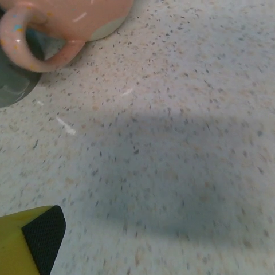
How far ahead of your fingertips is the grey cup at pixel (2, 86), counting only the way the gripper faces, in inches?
4.2
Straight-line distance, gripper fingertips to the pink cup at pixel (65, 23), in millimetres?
150
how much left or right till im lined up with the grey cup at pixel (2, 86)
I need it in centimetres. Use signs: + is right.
-13.6
